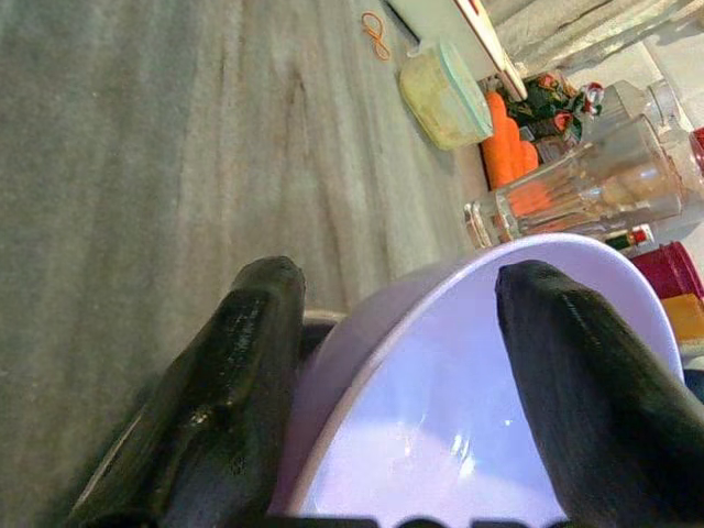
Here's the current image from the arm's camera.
Along the viewing direction, how far away is pixel [275, 182], in centimetres? A rough figure will do.
=> 18 cm
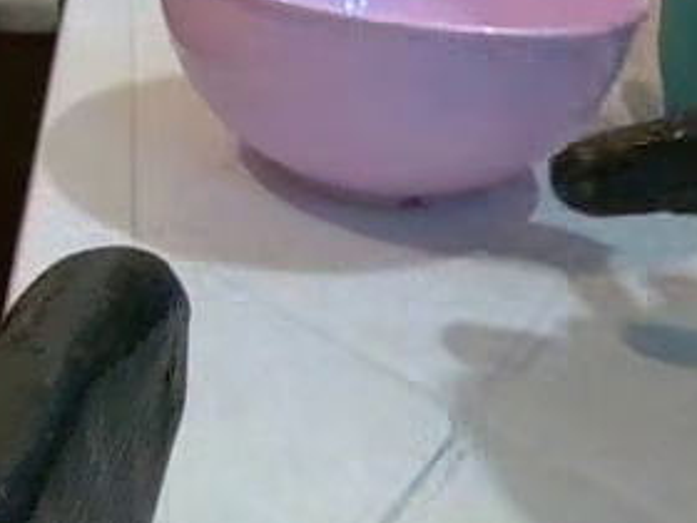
Along the viewing direction, how far away is pixel [265, 364], in centimetres? A rough figure will do.
=> 22 cm
